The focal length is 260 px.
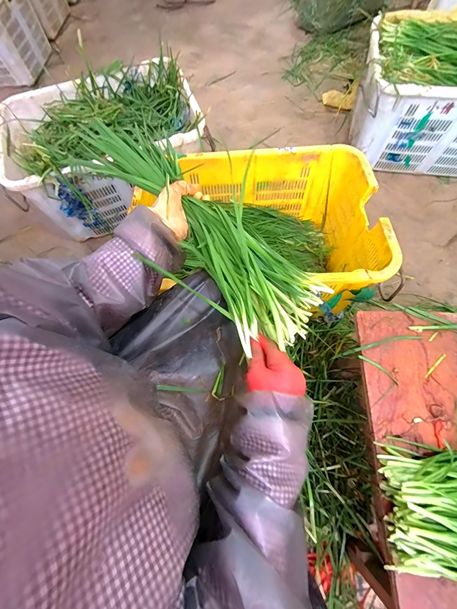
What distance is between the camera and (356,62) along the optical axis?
1.623m

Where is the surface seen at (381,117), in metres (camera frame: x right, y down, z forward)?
(0.583, -0.716, 1.007)

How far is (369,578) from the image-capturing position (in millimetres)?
580

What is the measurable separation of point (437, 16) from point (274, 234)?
1103mm

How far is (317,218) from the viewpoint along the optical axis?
105.2 centimetres

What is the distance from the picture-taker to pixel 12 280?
0.270 meters

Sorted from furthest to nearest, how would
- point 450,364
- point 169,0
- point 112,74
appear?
point 169,0 > point 112,74 > point 450,364

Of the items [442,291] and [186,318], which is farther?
[442,291]

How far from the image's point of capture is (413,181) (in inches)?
48.77

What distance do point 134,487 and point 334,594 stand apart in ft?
2.537

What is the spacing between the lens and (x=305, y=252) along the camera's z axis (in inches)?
40.67

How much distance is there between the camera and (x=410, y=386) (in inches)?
20.22

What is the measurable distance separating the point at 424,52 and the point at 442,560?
1.468 m

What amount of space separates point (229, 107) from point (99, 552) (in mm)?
1750

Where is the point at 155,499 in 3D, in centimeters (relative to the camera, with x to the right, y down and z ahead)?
(-7.0, 18.6, 25.1)

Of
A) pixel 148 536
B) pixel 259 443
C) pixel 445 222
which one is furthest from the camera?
pixel 445 222

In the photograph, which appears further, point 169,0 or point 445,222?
point 169,0

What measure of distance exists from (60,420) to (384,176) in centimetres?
154.2

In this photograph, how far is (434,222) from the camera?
114.5cm

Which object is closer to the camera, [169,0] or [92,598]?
[92,598]

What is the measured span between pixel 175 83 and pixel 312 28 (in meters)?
1.472

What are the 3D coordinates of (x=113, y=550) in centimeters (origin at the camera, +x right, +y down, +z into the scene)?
(-8.7, 18.6, 20.0)

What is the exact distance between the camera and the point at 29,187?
80.8 centimetres
